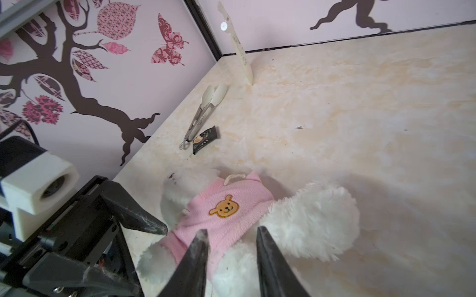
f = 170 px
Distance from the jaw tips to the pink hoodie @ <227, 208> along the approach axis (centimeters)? The pink hoodie @ <227, 208> is 9.8 cm ahead.
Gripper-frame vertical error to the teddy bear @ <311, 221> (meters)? The gripper should go 0.054 m down.
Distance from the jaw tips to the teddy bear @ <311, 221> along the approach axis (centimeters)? The teddy bear @ <311, 221> is 5.2 cm ahead.
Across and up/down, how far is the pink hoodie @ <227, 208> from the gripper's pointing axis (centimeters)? It's 0.3 cm left and 8.8 cm down.
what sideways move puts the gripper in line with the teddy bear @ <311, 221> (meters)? I'd say 0.081 m right.
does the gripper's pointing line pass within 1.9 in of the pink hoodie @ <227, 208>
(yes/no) No.
